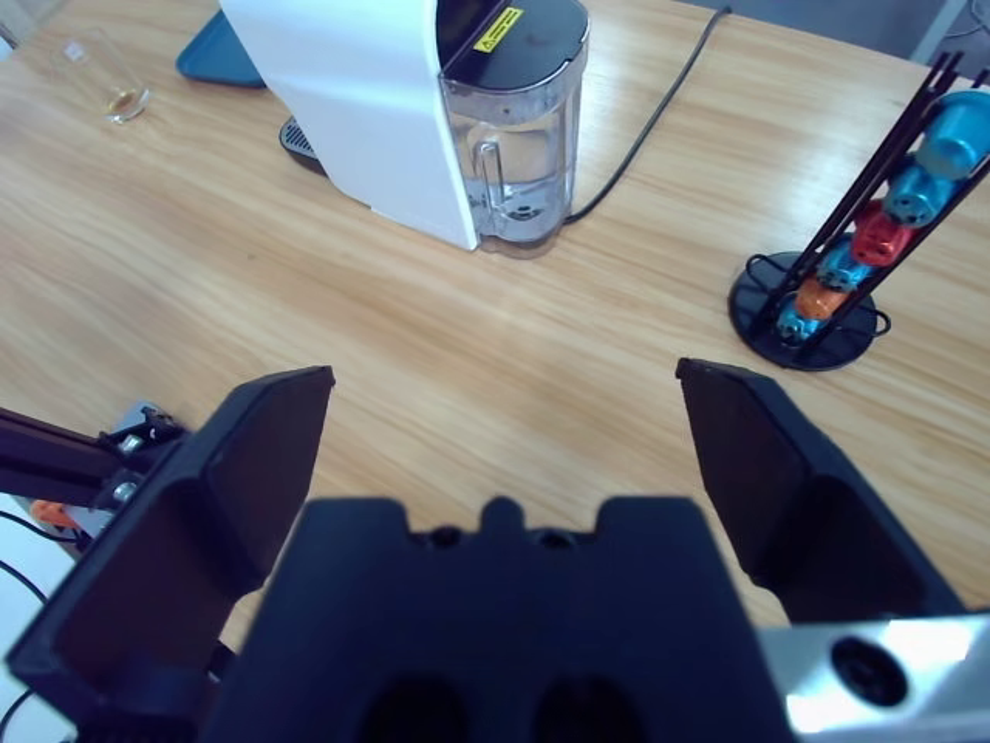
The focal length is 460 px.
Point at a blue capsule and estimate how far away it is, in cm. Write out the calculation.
Location: (840, 271)
Edges: (829, 251), (858, 284)
Apparent size = sqrt((858 - 829)^2 + (284 - 251)^2) = 44 px
True size: about 2.6 cm
Depth = focal length * true size / apparent size = 460 * 2.6 / 44 = 27.2 cm
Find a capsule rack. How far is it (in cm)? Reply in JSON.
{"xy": [758, 328], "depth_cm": 37.1}
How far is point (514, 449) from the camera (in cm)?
36.6
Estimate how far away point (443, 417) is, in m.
0.382
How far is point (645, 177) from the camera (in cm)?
45.0
